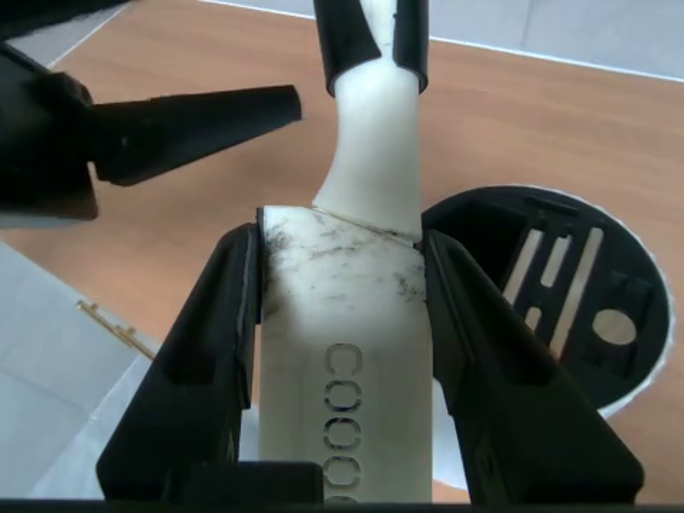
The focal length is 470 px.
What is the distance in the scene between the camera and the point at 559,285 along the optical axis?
27.7cm

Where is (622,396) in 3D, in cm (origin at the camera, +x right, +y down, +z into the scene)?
(13.6, 6.8, 23.5)

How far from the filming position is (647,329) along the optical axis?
25.5 cm

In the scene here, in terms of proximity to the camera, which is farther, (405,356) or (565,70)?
(565,70)

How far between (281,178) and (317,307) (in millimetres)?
531

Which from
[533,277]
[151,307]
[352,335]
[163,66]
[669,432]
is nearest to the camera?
[352,335]

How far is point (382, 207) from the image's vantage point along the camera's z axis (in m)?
0.135

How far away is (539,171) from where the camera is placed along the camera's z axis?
1.927 feet

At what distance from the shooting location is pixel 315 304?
126 millimetres

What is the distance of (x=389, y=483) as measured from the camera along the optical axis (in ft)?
0.398

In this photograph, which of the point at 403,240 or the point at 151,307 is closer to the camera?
the point at 403,240

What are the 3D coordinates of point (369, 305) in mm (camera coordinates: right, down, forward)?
(7, 13, 128)

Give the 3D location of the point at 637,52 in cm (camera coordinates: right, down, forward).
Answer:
(37.5, -26.1, 61.6)

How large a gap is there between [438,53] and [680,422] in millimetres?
586

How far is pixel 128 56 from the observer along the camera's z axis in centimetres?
91.3

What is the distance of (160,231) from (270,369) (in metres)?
0.542

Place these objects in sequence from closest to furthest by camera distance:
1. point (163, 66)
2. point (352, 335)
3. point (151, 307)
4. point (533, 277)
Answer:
point (352, 335), point (533, 277), point (151, 307), point (163, 66)

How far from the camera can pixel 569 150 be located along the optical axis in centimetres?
60.2

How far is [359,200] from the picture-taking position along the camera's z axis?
0.135 meters

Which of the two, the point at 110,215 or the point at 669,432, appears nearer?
the point at 669,432

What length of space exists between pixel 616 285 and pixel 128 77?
2.939ft

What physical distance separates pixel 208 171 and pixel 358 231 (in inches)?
22.91

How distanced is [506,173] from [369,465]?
533 mm
